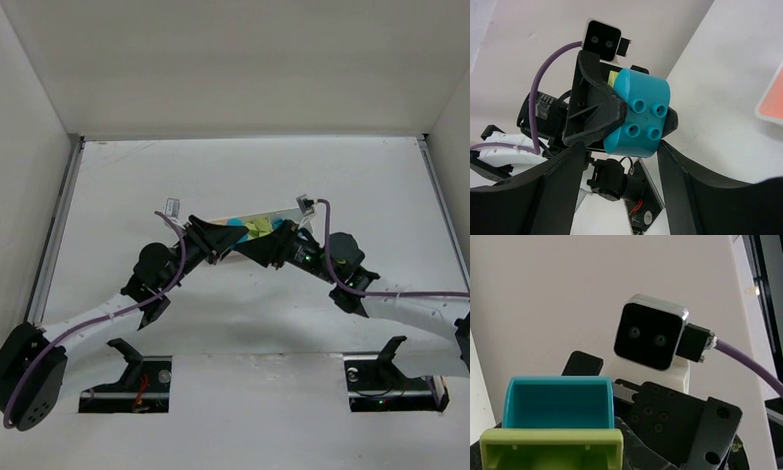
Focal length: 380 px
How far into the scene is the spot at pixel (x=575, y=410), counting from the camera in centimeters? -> 11.9 centimetres.
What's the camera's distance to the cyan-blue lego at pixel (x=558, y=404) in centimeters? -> 12.1 centimetres.
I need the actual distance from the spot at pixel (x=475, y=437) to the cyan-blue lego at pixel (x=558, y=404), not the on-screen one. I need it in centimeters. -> 56.7 centimetres.
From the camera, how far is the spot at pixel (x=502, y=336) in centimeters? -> 76.8 centimetres.
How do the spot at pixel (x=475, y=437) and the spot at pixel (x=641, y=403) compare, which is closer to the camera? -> The spot at pixel (x=641, y=403).
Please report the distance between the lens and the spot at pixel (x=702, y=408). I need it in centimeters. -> 22.4 centimetres.
